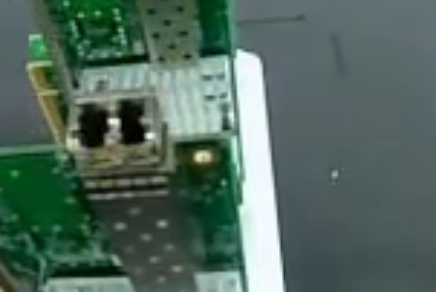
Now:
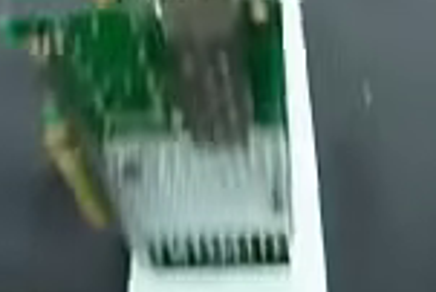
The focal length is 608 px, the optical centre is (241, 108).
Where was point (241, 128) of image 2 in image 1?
[191, 275]
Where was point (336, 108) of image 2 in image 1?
[301, 186]
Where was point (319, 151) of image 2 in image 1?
[285, 241]
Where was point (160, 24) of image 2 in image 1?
[88, 178]
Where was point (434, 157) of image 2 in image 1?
[410, 244]
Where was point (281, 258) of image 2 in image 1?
out of view
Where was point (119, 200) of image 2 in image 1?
out of view
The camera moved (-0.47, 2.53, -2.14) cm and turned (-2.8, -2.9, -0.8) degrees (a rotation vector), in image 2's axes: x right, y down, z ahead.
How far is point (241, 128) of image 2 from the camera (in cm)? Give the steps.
Match in image 1: (191, 275)
Lens distortion: too large to triangulate
Depth by eye ≈ 15.4 cm
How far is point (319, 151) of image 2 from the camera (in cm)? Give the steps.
Match in image 1: (285, 241)
Lens distortion: small
Without the rotation = (285, 241) rotated by (2.8, 2.9, 0.8) degrees = (314, 212)
Shift in y = 212 - 151 = 61 px
Pixels from centre = 212 - 108 = 104 px
Depth = (focal length * move down - pixels from centre * move ahead) / shift = (608 * 2.53 - 104 * (-2.14)) / 61 = (1538.24 - (-222.56)) / 61 = 1760.8 / 61 = 28.9 cm
